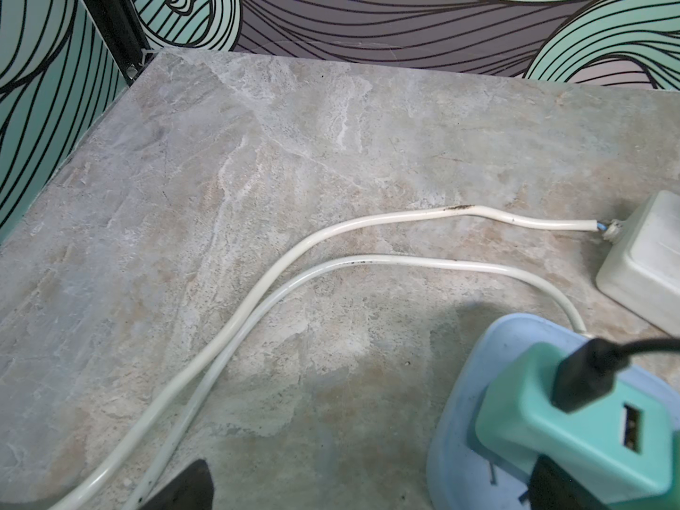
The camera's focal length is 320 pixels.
Q: Which of the black plug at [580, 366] or the white power strip could a straight wire from the camera reach only using the longer length?
A: the white power strip
Q: Would the black plug be on the left or right hand side of a person facing the camera head-on?
A: left
Q: Would the lens need a shorter focus distance for the black plug than for the white power strip?
A: yes
Q: From the middle of the image, which direction, left or right, should a sideways sweep go so that it meets the black plug on its way to the border?
A: right
Q: If the hand sits mid-frame, which side of it, right or left, has less room to spare because of the white power strip?
A: right
Q: To get the white power strip more centred, should the arm rotate the camera a bit left?
A: no
